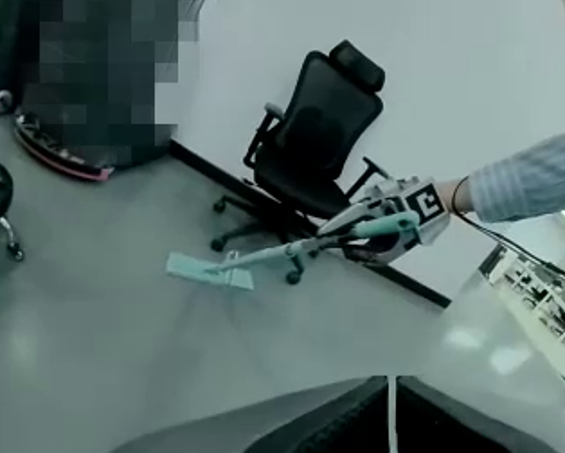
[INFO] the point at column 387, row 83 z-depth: 1.4 meters
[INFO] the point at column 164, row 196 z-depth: 1.5 meters
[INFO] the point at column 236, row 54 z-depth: 1.6 meters
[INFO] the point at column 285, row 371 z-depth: 0.9 meters
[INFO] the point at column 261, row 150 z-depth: 1.4 meters
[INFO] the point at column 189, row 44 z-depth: 1.4 meters
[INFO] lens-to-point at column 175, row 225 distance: 1.3 meters
